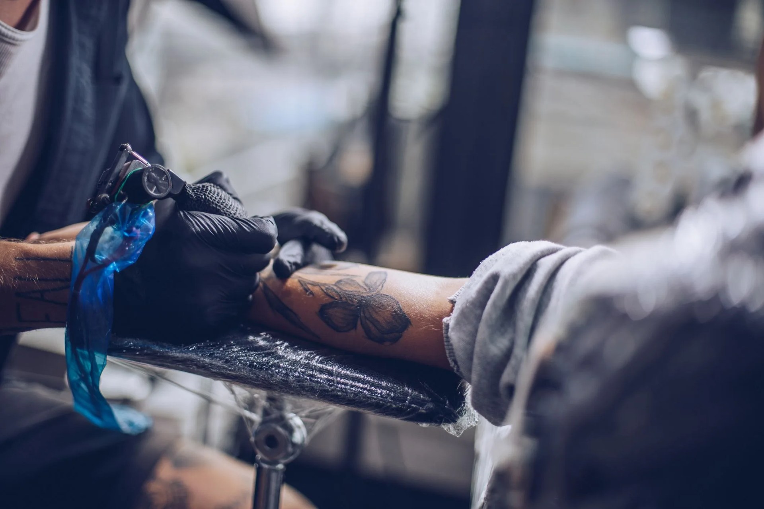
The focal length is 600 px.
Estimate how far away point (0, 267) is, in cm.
55.6
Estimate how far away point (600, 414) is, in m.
0.35
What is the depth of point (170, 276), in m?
0.53
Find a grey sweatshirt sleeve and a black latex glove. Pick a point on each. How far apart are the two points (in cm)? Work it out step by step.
Grey sweatshirt sleeve: pixel (510, 314), depth ≈ 49.4 cm
Black latex glove: pixel (195, 266), depth ≈ 52.8 cm
Difference across the image ≈ 27.2 cm
Depth difference = 52.8 - 49.4 = 3.4 cm
Straight-line distance = √(difference across the image² + depth difference²) = √(27.2² + 3.4²) = 27.4 cm
